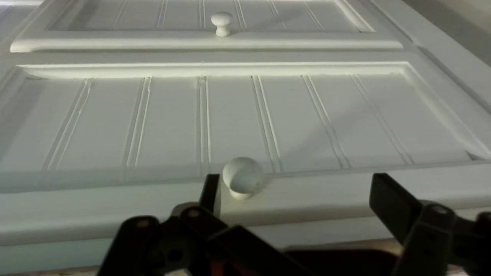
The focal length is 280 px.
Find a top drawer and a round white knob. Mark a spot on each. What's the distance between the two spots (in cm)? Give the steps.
Top drawer: at (75, 24), depth ≈ 35.9 cm
Round white knob: at (243, 173), depth ≈ 18.0 cm
Offset across the image ≈ 27.4 cm
Depth offset = 35.9 − 18.0 = 17.9 cm
Distance = √(offset across the image² + depth offset²) = √(27.4² + 17.9²) = 32.7 cm
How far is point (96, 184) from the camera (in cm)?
19.8
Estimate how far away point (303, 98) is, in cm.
28.3
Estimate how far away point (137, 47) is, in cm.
31.6
